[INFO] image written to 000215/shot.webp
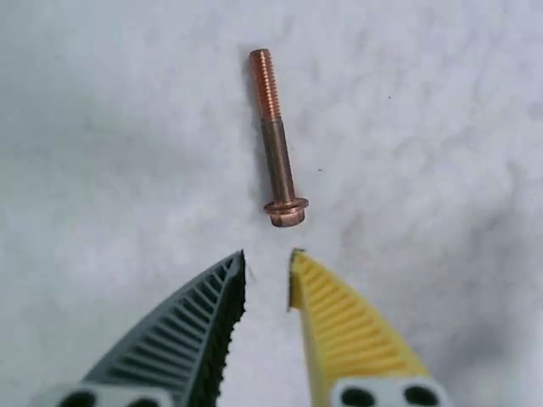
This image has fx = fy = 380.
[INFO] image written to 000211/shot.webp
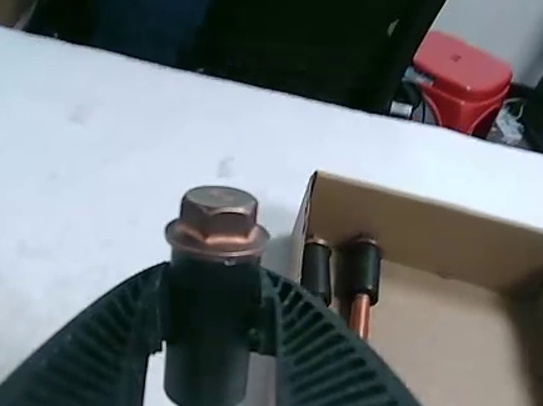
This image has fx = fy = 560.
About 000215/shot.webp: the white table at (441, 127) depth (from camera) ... 17.2cm
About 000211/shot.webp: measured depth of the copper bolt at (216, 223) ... 11.3cm
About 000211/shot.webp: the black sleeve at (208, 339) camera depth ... 11.9cm
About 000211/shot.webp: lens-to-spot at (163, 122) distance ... 45.7cm
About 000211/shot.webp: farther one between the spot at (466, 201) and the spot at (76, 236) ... the spot at (466, 201)
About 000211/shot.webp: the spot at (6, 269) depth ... 30.4cm
